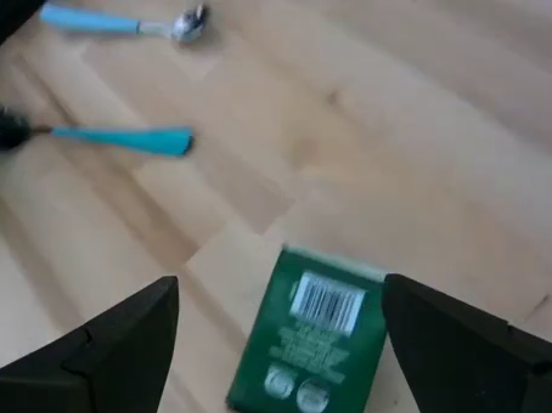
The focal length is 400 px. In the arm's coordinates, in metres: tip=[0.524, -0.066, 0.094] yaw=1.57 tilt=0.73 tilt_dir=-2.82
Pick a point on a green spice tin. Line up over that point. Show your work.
Green spice tin: pixel (309, 350)
Going straight down, the gripper lands at: (315, 317)
Error right in the image ≈ -0.004 m
Error up in the image ≈ -0.014 m
Image right, in the arm's axes = (cos(yaw), sin(yaw)) = (cos(1.57), sin(1.57)) = (0.001, 1.000)
Image up, in the arm's axes = (-sin(yaw), cos(yaw)) = (-1.000, 0.001)
Move = error right × image right + error up × image up = -0.004 × (0.001, 1.000) + (-0.014) × (-1.000, 0.001) = (0.014, -0.004) m
Target = tip + move = (0.524, -0.066) + (0.014, -0.004) = (0.538, -0.070) m
Length of the move = √(0.014² + (-0.004)²) = 0.015 m
Lined up before the move (within 0.02 m)? 0.015 < 0.02, so yes
